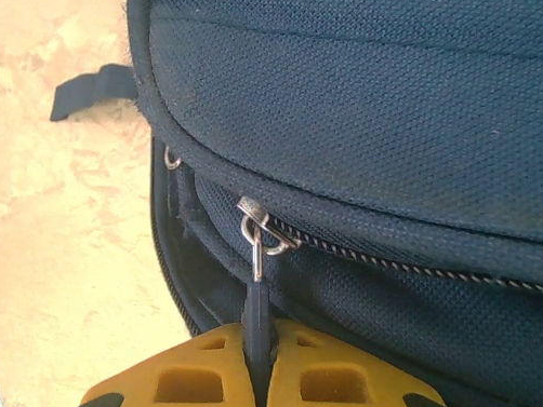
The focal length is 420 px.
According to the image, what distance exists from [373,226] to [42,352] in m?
0.249

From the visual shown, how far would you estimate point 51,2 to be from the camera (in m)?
0.315

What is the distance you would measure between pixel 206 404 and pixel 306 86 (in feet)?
0.171

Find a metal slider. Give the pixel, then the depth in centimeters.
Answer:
[261,219], 7.6 centimeters

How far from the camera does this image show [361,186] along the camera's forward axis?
0.065m

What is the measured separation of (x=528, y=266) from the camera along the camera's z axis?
0.055 m

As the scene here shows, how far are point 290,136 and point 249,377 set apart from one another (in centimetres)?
4.0

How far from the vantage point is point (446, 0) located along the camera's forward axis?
0.206 feet

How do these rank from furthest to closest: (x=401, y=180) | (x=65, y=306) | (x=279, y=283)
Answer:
(x=65, y=306) > (x=279, y=283) > (x=401, y=180)

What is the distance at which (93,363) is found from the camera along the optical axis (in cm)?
22.4

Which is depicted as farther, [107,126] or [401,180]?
[107,126]

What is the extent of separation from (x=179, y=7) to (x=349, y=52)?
0.125ft

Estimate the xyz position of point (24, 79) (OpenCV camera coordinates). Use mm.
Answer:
(-188, -95, 314)

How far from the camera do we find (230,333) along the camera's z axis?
3.35 inches

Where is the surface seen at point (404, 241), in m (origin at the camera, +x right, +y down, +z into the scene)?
(0.019, 0.005, 0.062)

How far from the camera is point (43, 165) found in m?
0.280

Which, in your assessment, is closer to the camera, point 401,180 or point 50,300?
point 401,180

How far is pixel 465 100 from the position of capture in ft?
0.199

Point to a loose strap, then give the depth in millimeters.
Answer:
(92, 93), 255 millimeters
